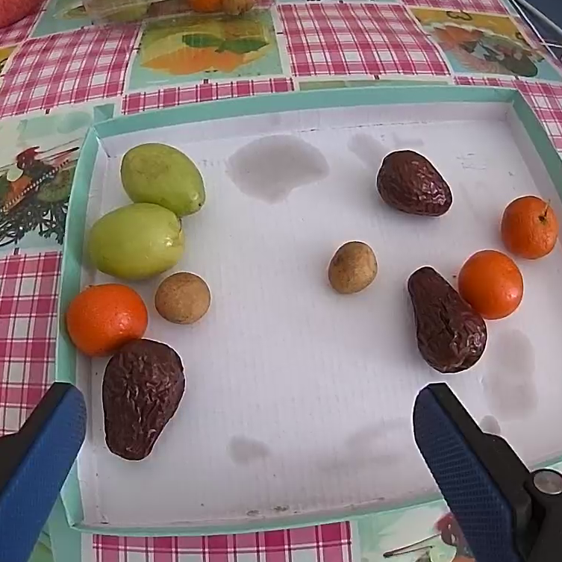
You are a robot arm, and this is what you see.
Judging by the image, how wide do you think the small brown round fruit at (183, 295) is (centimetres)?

About 2.7cm

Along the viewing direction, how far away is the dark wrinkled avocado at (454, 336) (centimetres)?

About 19.2cm

